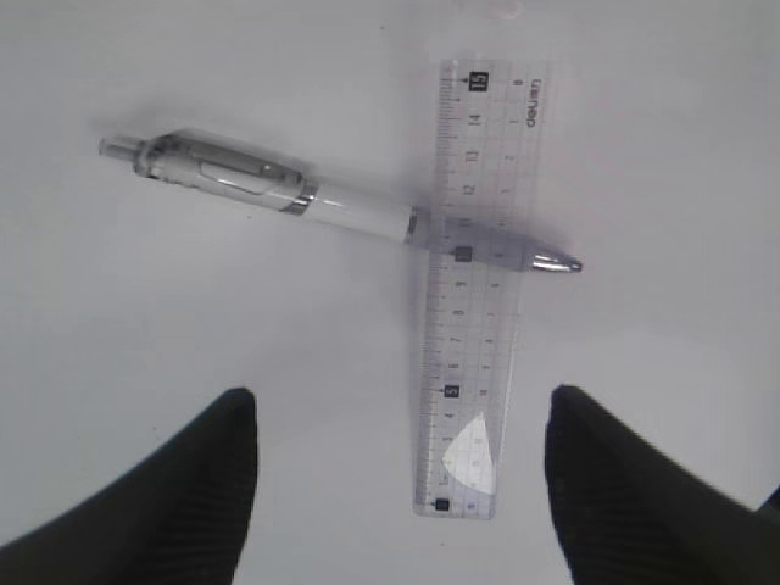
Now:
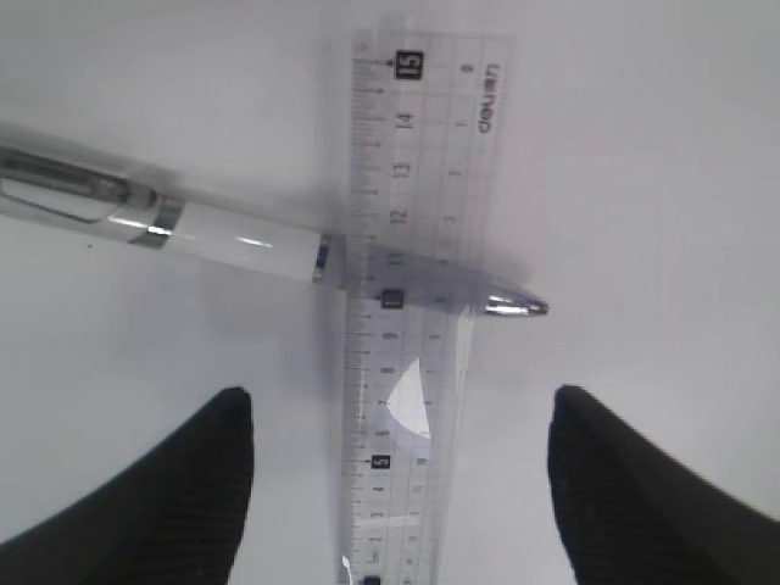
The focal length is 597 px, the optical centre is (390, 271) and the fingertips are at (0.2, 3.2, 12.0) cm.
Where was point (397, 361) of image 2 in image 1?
[466, 305]
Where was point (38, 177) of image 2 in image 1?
[225, 162]
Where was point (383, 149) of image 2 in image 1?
[459, 140]
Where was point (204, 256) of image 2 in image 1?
[330, 221]
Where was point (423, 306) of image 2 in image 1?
[486, 260]
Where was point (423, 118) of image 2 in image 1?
[487, 118]
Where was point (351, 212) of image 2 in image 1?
[435, 186]
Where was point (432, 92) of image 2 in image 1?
[493, 99]
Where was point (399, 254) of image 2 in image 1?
[468, 218]
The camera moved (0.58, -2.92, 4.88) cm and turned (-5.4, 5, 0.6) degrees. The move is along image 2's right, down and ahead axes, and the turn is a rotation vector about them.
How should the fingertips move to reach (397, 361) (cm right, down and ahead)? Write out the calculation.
Match in image 1: (466, 305)
Lens distortion: small
With the camera's turn undone = (466, 305) rotated by (5.4, -5, -0.6) degrees = (413, 248)
Disparity in y = 248 − 361 = -113 px
Pixels from centre = 248 − 271 = -23 px
Depth = (focal length × move down − pixels from centre × move ahead) / disparity = (597 × (-2.92) − (-23) × 4.88) / (-113) = (-1743.24 − (-112.24)) / (-113) = -1631 / (-113) = 14.4 cm
Right of the camera = (x − centre x) × depth / focal length = (397 − 390) × 14.4 / 597 = 0.2 cm
Down from the camera = (y − centre y) × depth / focal length = (361 − 271) × 14.4 / 597 = 2.2 cm
From the fingertips = (right, down, depth) − fingertips = (0.2, 2.2, 14.4) − (0.2, 3.2, 12.0) = (0.0, -1.0, 2.4) cm
Between the fingers? no
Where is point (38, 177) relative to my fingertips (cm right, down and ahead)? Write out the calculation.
Match in image 1: (225, 162)
Lens distortion: small
With the camera's turn undone = (225, 162) rotated by (5.4, -5, -0.6) degrees = (161, 101)
Disparity in x = 161 − 38 = 123 px
Pixels from centre = 161 − 390 = -229 px
Depth = (focal length × move right − pixels from centre × move ahead) / disparity = (597 × 0.58 − (-229) × 4.88) / 123 = (346.26 − (-1117.52)) / 123 = 1463.78 / 123 = 11.9 cm
Right of the camera = (x − centre x) × depth / focal length = (38 − 390) × 11.9 / 597 = -7.0 cm
Down from the camera = (y − centre y) × depth / focal length = (177 − 271) × 11.9 / 597 = -1.9 cm
From the fingertips = (right, down, depth) − fingertips = (-7.0, -1.9, 11.9) − (0.2, 3.2, 12.0) = (-7.2, -5.1, -0.1) cm
Between the fingers? no
